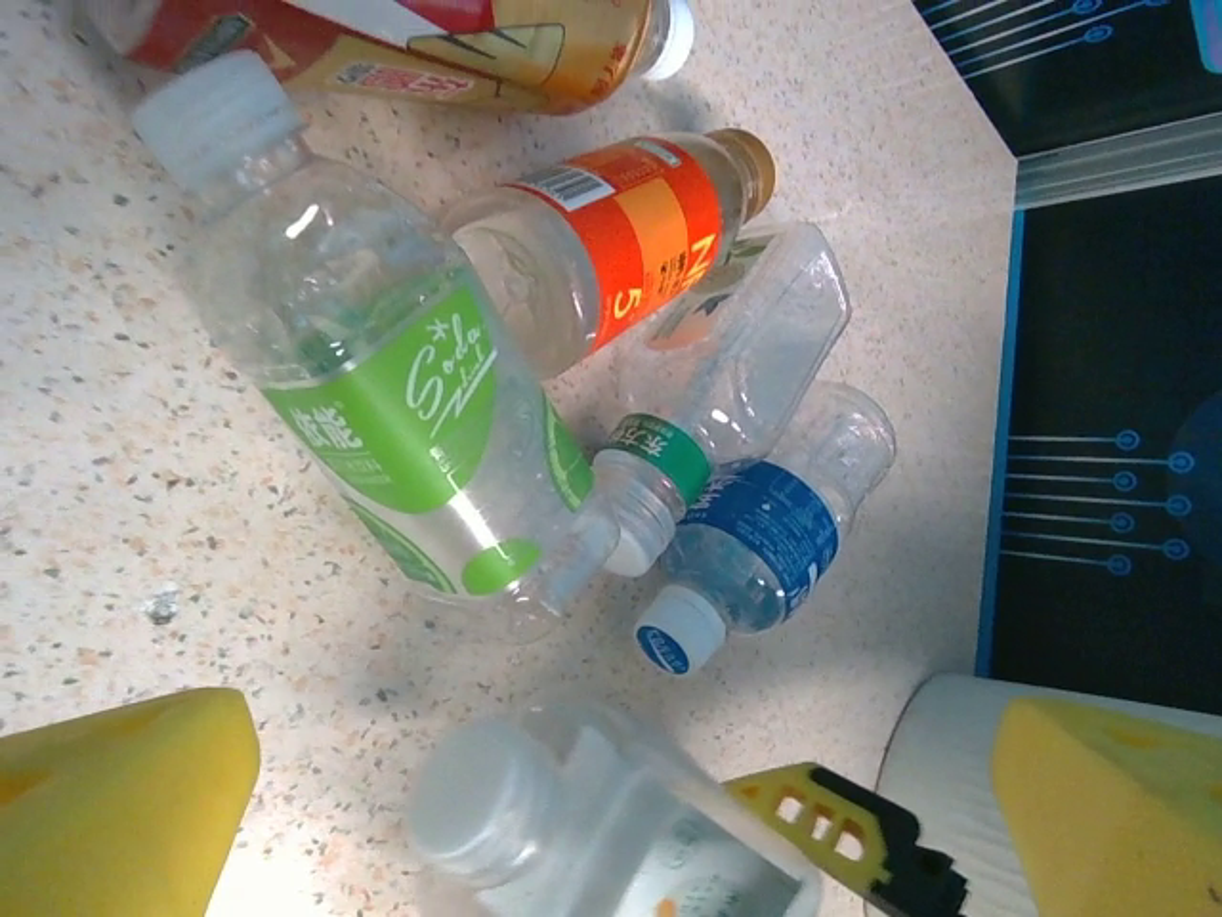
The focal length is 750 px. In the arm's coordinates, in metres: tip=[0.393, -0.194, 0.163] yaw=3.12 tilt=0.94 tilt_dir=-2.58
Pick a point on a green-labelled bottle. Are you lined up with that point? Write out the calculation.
Green-labelled bottle: at (390, 428)
Spot straight below the gripper: (195, 582)
Gap right in the image ≈ 0.025 m
Gap up in the image ≈ 0.040 m
Image right, in the arm's axes = (cos(yaw), sin(yaw)) = (cos(3.12), sin(3.12)) = (-1.000, 0.022)
Image up, in the arm's axes = (-sin(yaw), cos(yaw)) = (-0.022, -1.000)
Move = gap right × image right + gap up × image up = 0.025 × (-1.000, 0.022) + 0.040 × (-0.022, -1.000) = (-0.026, -0.039) m
New position = tip + move = (0.393, -0.194) + (-0.026, -0.039) = (0.367, -0.233) m
Distance to move = √((-0.026)² + (-0.039)²) = 0.047 m
Lined up (within 0.02 m)? 0.047 ≥ 0.02, so no
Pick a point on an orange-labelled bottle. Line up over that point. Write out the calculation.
Orange-labelled bottle: at (621, 201)
Spot straight below the gripper: (195, 582)
Gap right in the image ≈ 0.098 m
Gap up in the image ≈ 0.109 m
Image right, in the arm's axes = (cos(yaw), sin(yaw)) = (cos(3.12), sin(3.12)) = (-1.000, 0.022)
Image up, in the arm's axes = (-sin(yaw), cos(yaw)) = (-0.022, -1.000)
Move = gap right × image right + gap up × image up = 0.098 × (-1.000, 0.022) + 0.109 × (-0.022, -1.000) = (-0.100, -0.107) m
New position = tip + move = (0.393, -0.194) + (-0.100, -0.107) = (0.293, -0.301) m
Distance to move = √((-0.100)² + (-0.107)²) = 0.146 m
Lined up to begin with (within 0.02 m)? 0.146 ≥ 0.02, so no
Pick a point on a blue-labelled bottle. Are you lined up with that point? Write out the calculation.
Blue-labelled bottle: at (766, 547)
Spot straight below the gripper: (195, 582)
Gap right in the image ≈ 0.185 m
Gap up in the image ≈ -0.003 m
Image right, in the arm's axes = (cos(yaw), sin(yaw)) = (cos(3.12), sin(3.12)) = (-1.000, 0.022)
Image up, in the arm's axes = (-sin(yaw), cos(yaw)) = (-0.022, -1.000)
Move = gap right × image right + gap up × image up = 0.185 × (-1.000, 0.022) + (-0.003) × (-0.022, -1.000) = (-0.185, 0.007) m
New position = tip + move = (0.393, -0.194) + (-0.185, 0.007) = (0.208, -0.187) m
Distance to move = √((-0.185)² + 0.007²) = 0.185 m
Lined up (within 0.02 m)? 0.185 ≥ 0.02, so no
